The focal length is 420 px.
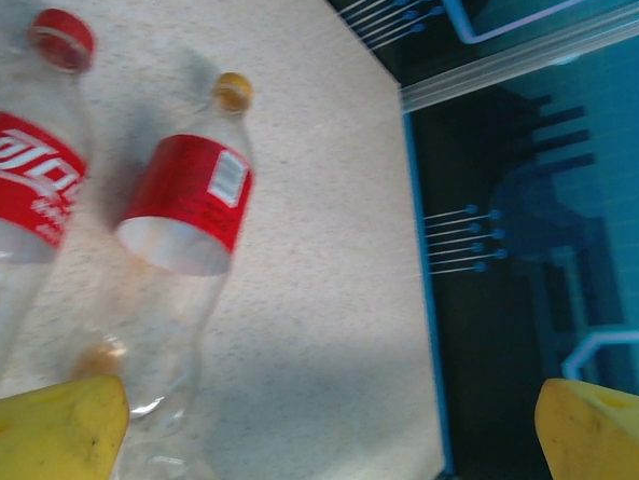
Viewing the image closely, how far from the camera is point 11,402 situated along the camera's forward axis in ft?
0.249

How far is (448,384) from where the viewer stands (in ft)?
2.508

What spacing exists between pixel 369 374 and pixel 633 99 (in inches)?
24.19

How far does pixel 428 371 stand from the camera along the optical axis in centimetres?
69.8

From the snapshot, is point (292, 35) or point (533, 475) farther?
point (533, 475)

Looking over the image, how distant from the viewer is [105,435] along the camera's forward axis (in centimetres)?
8.6

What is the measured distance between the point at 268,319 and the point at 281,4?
1.206 ft

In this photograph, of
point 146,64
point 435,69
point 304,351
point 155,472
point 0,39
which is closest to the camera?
point 0,39

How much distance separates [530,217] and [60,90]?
724 millimetres

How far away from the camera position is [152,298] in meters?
0.281

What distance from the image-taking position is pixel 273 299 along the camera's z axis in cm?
38.9

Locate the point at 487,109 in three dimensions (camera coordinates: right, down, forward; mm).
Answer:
(320, -248, 796)

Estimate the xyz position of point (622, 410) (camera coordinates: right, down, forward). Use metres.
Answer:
(0.054, 0.030, 0.073)

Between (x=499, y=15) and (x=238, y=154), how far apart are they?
60.8cm

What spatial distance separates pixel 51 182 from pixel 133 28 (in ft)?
0.594

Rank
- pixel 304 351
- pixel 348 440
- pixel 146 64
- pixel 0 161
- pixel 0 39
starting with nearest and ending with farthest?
pixel 0 161 → pixel 0 39 → pixel 146 64 → pixel 304 351 → pixel 348 440

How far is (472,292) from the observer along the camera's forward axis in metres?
0.766

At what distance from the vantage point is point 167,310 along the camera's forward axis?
289 millimetres

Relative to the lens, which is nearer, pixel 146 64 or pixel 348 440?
pixel 146 64

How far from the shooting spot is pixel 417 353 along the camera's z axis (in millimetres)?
674

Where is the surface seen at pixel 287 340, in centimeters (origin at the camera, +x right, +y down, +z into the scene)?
(-3.0, 9.5, 39.5)

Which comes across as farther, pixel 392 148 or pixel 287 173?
pixel 392 148

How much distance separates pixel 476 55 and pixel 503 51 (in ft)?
0.156
